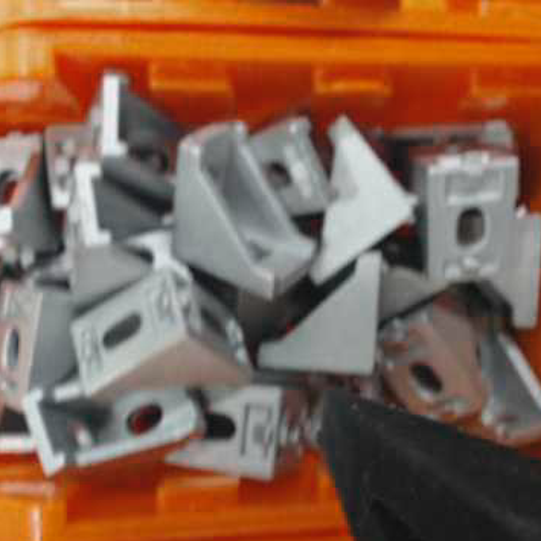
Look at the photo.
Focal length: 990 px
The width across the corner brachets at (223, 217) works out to 3 centimetres.
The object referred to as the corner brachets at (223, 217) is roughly 4 centimetres long.
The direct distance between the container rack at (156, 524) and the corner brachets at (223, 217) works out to 7 centimetres.
